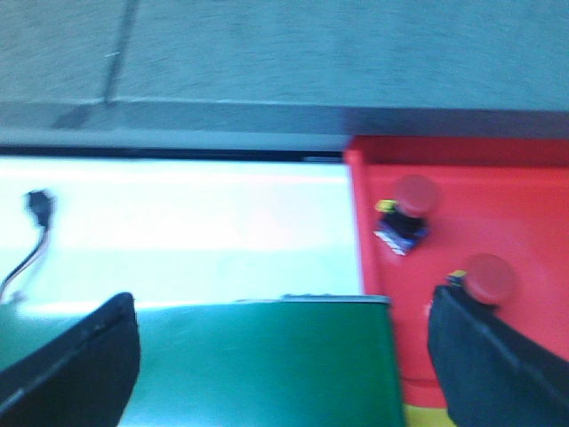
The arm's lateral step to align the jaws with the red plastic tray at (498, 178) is 217 mm to the right.
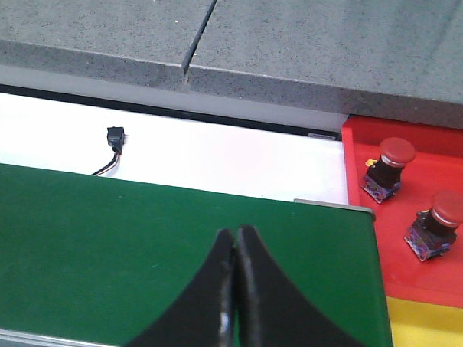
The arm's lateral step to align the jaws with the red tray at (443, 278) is 209 mm to the right.
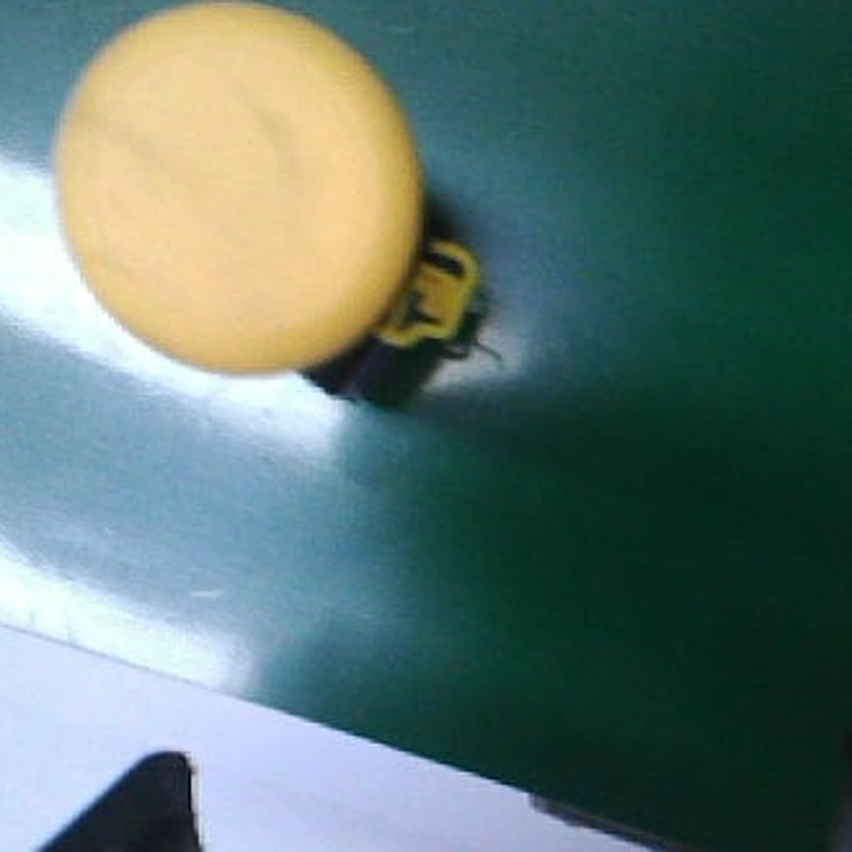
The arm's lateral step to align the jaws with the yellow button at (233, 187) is 34 mm to the left.
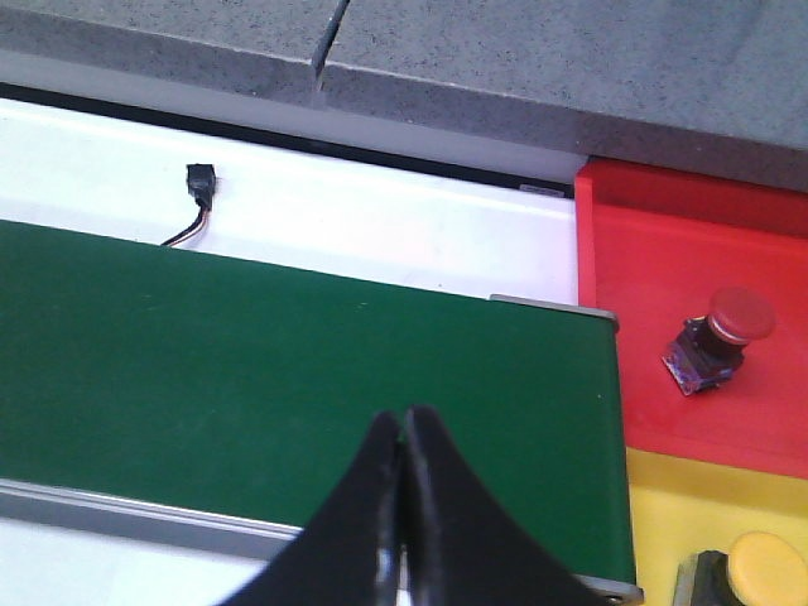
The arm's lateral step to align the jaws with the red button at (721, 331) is 188 mm to the right.
